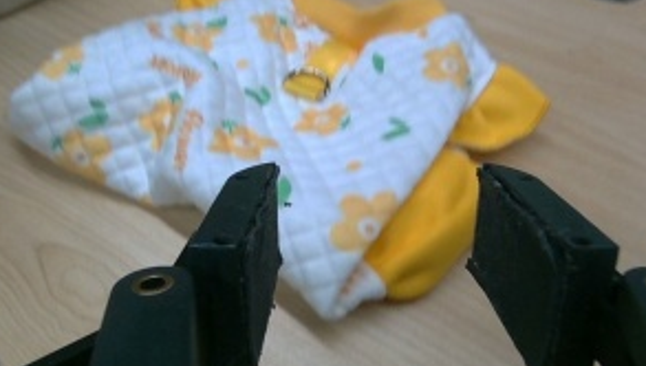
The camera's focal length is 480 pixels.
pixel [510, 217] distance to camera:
0.085 metres
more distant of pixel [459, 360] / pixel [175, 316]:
pixel [459, 360]
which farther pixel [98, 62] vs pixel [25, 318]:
pixel [98, 62]
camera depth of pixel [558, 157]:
0.238 metres
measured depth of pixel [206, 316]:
0.075 metres
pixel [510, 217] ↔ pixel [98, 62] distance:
0.211 metres
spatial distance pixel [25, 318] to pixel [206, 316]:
0.159 metres
